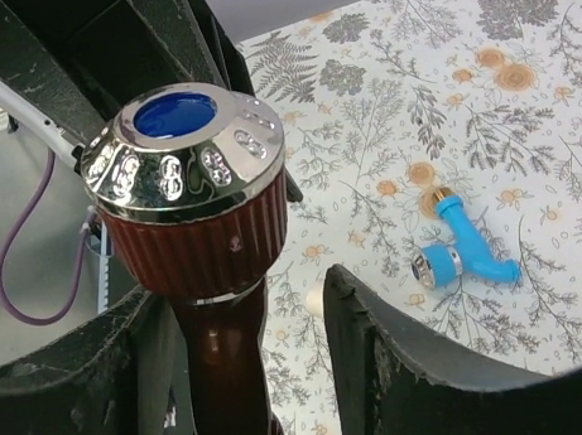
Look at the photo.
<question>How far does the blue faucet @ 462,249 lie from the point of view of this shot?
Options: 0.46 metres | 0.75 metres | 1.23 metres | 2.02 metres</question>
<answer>0.46 metres</answer>
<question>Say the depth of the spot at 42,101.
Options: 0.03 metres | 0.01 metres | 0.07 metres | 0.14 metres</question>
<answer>0.14 metres</answer>
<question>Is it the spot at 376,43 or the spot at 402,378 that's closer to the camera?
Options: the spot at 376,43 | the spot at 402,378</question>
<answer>the spot at 402,378</answer>
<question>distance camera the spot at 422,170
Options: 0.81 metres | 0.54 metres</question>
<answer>0.54 metres</answer>
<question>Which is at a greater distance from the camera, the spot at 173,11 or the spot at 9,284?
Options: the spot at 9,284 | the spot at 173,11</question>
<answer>the spot at 9,284</answer>
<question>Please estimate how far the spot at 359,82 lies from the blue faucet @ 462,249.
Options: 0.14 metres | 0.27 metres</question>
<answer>0.27 metres</answer>
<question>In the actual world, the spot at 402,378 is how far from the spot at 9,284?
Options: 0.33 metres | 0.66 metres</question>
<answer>0.66 metres</answer>
